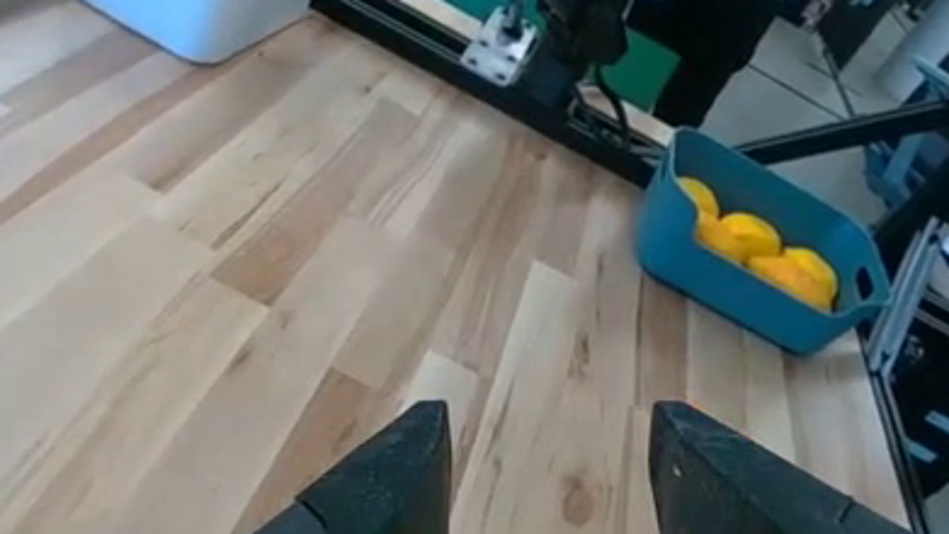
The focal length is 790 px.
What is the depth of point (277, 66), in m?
0.621
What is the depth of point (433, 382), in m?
0.445
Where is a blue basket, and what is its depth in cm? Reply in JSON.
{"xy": [751, 188], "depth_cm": 70.1}
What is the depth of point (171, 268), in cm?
42.2
